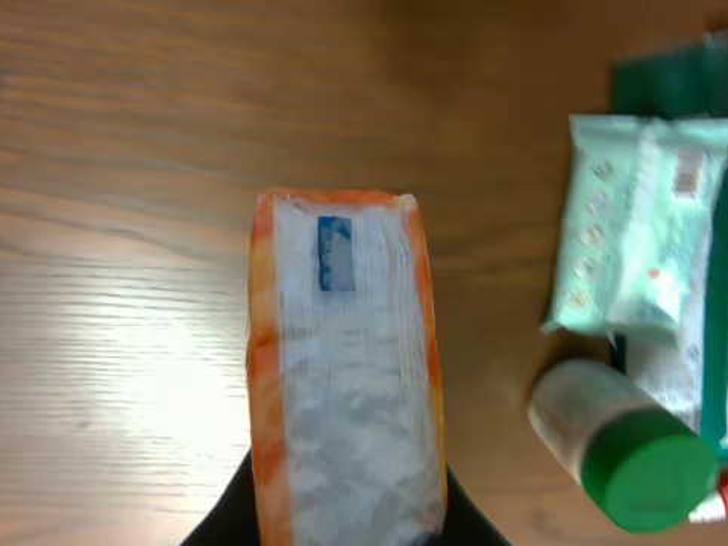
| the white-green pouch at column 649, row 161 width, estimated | 0.083 m. |
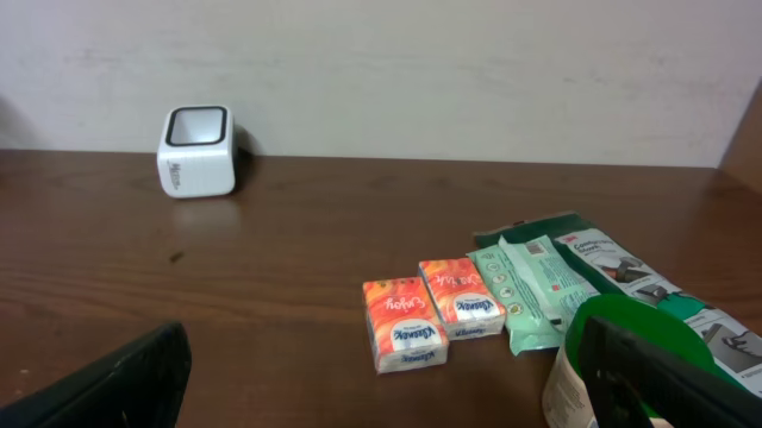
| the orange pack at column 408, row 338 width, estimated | 0.053 m. |
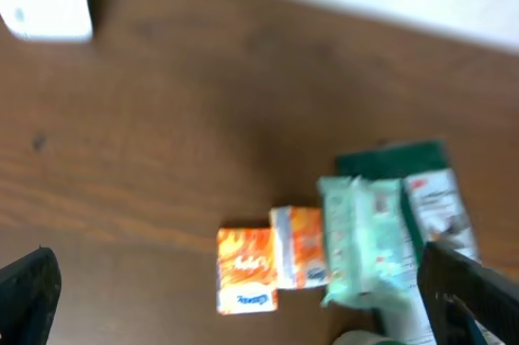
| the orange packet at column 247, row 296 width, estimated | 0.053 m. |
